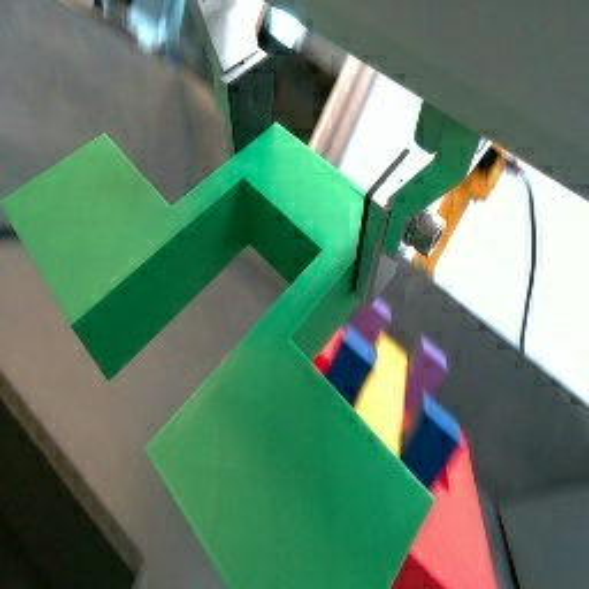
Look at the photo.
Prompt: How much farther off is pixel [505, 360] than pixel [192, 348]? Report lengths in cm. Answer in a sentence.
Response: My estimate is 11.7 cm.

Prompt: I need the depth offset of pixel [104, 231] relative to pixel [164, 452], please. Report lengths in cm. Tell me briefly.
Response: Around 3.6 cm, I think.

Prompt: Judge whether pixel [316, 86] lies more than 200 cm away from the camera. Reply YES or NO.
Response: YES

Prompt: Would you say pixel [553, 376] lies more than 20 cm from where the camera is? Reply YES or NO.
Response: YES

Prompt: Tell me the distance between pixel [104, 231] and pixel [553, 376]. Report lengths in cm. Answer in a sentence.
Response: It's about 54.2 cm.

